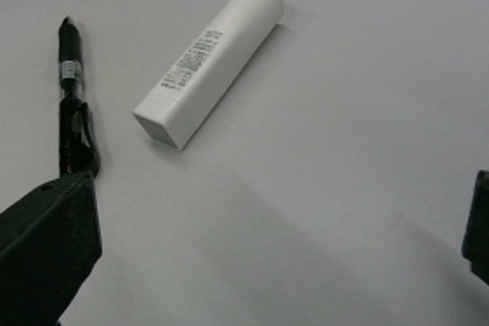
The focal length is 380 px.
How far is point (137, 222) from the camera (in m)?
0.144
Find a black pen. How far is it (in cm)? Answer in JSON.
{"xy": [70, 97], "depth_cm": 18.5}
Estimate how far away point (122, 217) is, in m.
0.147
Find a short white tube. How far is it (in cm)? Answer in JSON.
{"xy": [214, 59], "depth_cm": 15.8}
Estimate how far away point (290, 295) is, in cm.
11.4
